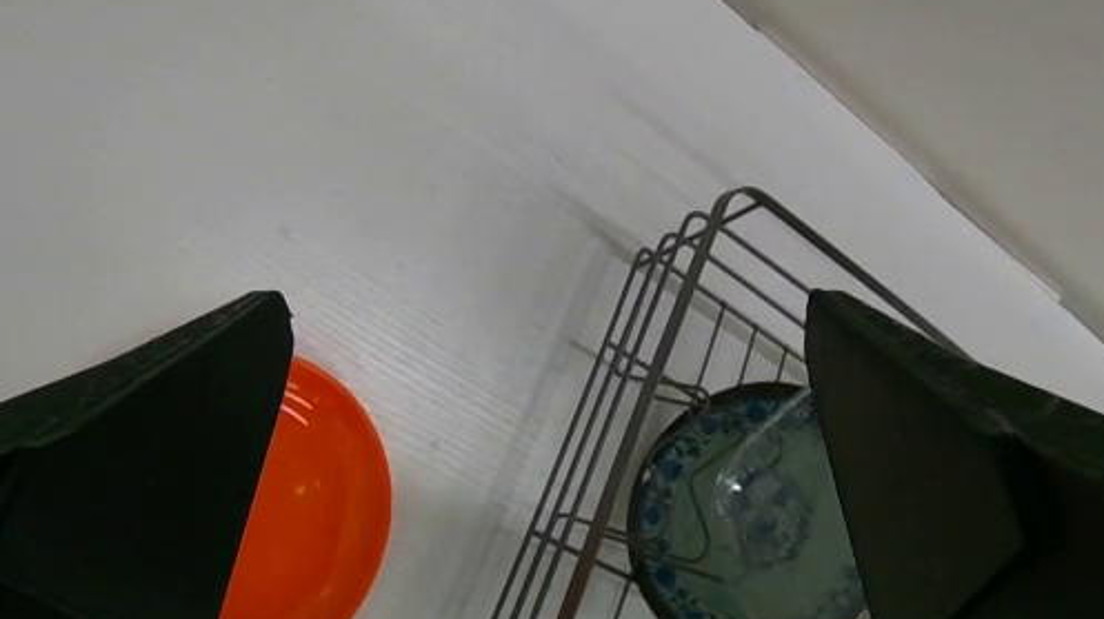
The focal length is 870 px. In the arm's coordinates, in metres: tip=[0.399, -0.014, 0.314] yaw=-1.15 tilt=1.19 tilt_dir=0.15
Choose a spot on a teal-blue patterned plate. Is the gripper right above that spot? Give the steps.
Teal-blue patterned plate: at (700, 531)
Where the gripper would land: (197, 374)
Offset right in the image ≈ 0.252 m
Offset up in the image ≈ -0.082 m
Image right, in the arm's axes = (cos(yaw), sin(yaw)) = (cos(-1.15), sin(-1.15)) = (0.408, -0.913)
Image up, in the arm's axes = (-sin(yaw), cos(yaw)) = (0.913, 0.408)
Move = offset right × image right + offset up × image up = 0.252 × (0.408, -0.913) + (-0.082) × (0.913, 0.408) = (0.028, -0.264) m
New position = tip + move = (0.399, -0.014) + (0.028, -0.264) = (0.427, -0.278) m
Distance to move = √(0.028² + (-0.264)²) = 0.265 m
Lined up (within 0.02 m)? 0.265 ≥ 0.02, so no
